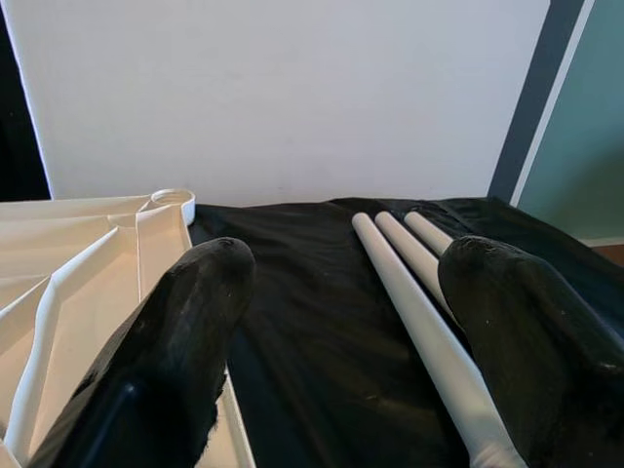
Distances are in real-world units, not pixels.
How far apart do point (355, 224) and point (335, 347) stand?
23.3 cm

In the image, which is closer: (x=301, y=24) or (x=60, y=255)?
(x=60, y=255)

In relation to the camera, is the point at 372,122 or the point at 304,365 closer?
the point at 304,365

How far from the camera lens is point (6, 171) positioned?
0.556m

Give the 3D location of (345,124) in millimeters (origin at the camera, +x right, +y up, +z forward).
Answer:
(53, 200, 726)

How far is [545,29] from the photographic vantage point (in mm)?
776

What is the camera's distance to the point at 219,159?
0.669 meters

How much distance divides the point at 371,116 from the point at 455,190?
285 mm

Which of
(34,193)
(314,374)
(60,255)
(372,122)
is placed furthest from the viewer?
(372,122)

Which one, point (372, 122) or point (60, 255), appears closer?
point (60, 255)

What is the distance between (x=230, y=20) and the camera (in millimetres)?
583

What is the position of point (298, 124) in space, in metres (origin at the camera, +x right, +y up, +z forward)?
(-0.031, 0.191, 0.694)

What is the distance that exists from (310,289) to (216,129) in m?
0.351

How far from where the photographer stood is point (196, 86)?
1.989 feet

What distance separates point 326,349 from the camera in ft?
1.148

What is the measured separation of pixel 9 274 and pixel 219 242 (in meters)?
0.386

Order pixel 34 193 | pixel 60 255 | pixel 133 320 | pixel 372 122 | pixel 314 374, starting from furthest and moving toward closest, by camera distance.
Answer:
pixel 372 122
pixel 34 193
pixel 60 255
pixel 314 374
pixel 133 320

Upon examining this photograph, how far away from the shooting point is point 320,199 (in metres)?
0.773

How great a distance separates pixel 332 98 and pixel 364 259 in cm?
33.6

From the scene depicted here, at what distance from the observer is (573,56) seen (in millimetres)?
862

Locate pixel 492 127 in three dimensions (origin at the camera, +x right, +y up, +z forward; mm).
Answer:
(380, 229, 850)

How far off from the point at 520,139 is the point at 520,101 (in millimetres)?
88

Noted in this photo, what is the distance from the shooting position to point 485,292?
0.082 m
